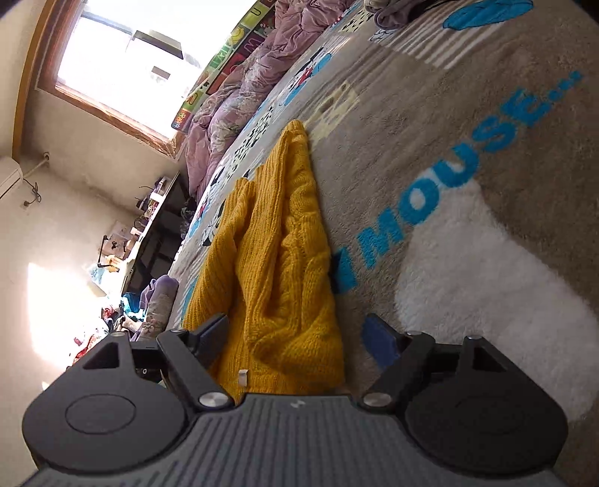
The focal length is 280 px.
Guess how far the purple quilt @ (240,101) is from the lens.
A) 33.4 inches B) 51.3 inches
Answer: B) 51.3 inches
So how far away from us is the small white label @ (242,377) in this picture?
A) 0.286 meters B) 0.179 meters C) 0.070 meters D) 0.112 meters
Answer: B) 0.179 meters
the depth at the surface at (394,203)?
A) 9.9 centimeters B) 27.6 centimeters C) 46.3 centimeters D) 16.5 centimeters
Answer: D) 16.5 centimeters
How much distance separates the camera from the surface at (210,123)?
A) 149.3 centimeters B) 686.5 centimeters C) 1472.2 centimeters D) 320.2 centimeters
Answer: A) 149.3 centimeters
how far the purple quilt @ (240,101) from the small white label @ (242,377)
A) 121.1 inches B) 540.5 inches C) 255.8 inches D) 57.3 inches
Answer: D) 57.3 inches
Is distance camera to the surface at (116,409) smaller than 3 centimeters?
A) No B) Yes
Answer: A) No
